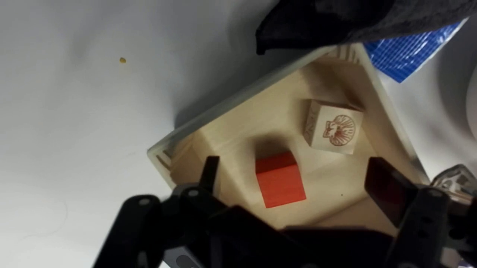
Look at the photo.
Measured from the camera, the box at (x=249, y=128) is 21.3 centimeters away.
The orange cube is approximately 3.0 centimeters in width.
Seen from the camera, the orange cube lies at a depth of 19.0 centimeters.
